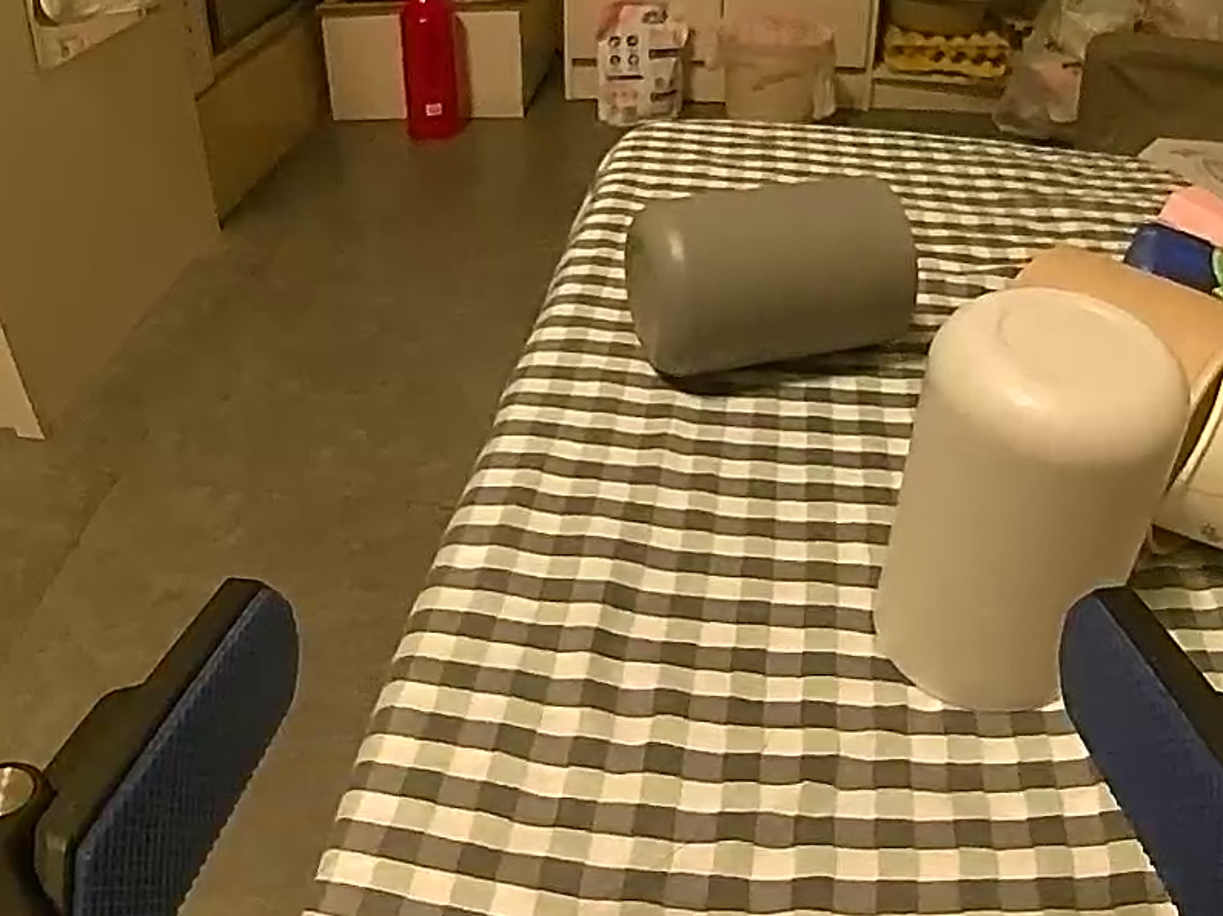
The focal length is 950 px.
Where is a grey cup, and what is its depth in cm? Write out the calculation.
Location: (774, 273)
Edge pixels: (629, 297), (916, 248)
Apparent size = √((916 - 629)² + (297 - 248)²) = 291 px
Actual size ≈ 11.2 cm
Depth = focal length × actual size / apparent size = 950 × 11.2 / 291 = 36.6 cm
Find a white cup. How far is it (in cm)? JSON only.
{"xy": [1028, 488], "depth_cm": 20.2}
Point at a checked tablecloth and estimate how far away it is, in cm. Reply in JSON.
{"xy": [712, 812], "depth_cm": 21.4}
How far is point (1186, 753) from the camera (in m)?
0.074
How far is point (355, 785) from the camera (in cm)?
21.5
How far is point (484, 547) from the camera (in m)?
0.292
